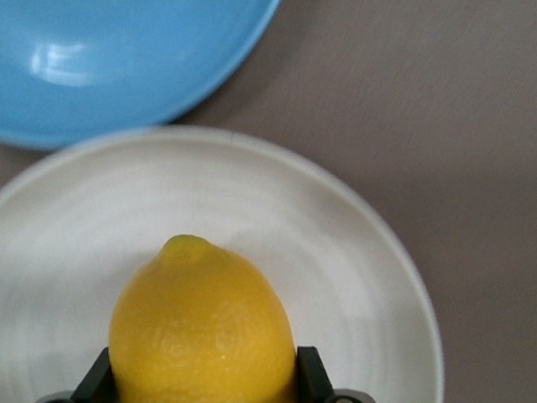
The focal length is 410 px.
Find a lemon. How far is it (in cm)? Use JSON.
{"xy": [203, 350], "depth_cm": 12.4}
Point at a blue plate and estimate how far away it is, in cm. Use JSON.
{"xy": [47, 55], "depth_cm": 18.2}
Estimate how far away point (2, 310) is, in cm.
18.5
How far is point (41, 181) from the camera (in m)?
0.165
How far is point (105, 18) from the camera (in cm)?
17.9
